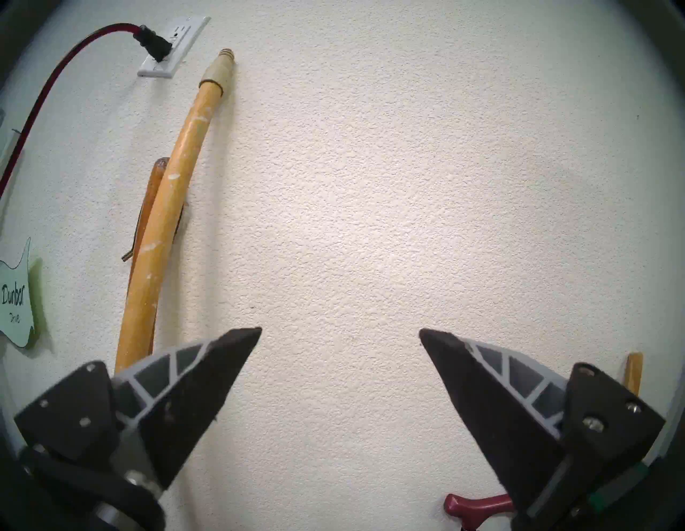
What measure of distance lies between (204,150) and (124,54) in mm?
268

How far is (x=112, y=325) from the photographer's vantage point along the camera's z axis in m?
0.27

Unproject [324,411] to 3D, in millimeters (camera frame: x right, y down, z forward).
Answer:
(-16, 153, 260)

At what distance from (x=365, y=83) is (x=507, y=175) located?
0.19m

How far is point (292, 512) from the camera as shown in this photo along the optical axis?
0.25m

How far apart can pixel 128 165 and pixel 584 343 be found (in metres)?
0.59

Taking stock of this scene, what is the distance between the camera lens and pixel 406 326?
26.4 centimetres

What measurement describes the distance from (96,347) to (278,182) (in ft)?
0.99

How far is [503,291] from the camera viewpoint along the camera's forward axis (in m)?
0.27

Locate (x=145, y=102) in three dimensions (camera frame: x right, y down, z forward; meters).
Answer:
(-0.255, -0.211, 0.286)

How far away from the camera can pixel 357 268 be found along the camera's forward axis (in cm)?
26.9

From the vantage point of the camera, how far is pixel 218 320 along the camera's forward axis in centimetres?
26.7

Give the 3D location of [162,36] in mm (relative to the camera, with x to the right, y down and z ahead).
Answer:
(-260, -331, 290)

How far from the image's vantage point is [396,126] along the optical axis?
278 millimetres

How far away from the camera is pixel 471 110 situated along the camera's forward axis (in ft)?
0.91

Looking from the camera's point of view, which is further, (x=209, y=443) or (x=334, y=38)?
(x=334, y=38)

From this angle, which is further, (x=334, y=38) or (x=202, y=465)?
(x=334, y=38)

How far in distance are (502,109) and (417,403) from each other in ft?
1.15

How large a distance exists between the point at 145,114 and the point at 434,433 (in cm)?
51.2

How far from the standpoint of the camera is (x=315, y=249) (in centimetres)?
27.1
